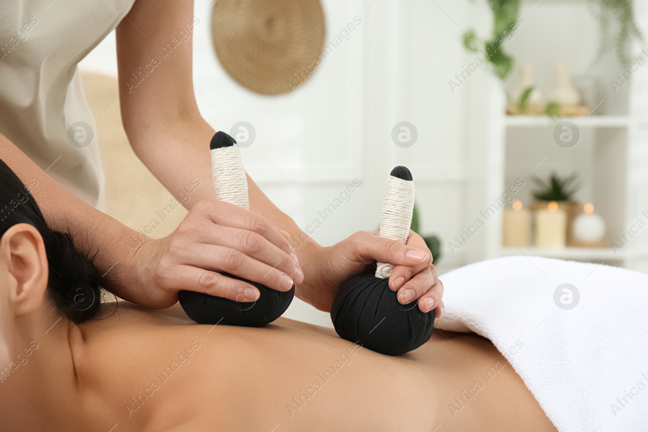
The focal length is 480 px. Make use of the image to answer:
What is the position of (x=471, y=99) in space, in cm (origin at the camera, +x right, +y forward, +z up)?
(76, 249, 60)

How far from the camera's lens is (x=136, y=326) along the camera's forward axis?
595mm

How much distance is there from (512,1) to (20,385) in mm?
2178

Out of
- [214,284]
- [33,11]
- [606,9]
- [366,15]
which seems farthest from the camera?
[366,15]

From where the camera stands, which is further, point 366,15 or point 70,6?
point 366,15

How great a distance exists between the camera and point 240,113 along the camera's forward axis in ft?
8.34

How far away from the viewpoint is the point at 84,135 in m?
1.12

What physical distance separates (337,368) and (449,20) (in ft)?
7.99

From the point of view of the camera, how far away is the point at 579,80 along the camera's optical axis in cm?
225

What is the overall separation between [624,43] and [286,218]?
2065 millimetres

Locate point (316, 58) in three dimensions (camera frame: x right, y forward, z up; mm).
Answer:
(-42, 2572, 841)

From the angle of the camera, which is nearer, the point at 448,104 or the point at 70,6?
the point at 70,6

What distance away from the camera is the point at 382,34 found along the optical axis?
8.36ft

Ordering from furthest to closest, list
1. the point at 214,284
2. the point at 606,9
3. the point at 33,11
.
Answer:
the point at 606,9
the point at 33,11
the point at 214,284

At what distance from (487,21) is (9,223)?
2.21 metres

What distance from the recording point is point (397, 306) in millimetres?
587

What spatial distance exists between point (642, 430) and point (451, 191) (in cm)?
212

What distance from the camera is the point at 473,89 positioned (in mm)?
2443

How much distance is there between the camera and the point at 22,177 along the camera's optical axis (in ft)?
1.89

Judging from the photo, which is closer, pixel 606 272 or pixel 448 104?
pixel 606 272

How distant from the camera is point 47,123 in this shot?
0.86 meters

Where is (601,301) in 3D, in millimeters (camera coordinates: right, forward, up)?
(413, 718, -127)

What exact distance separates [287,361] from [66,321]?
11.5 inches
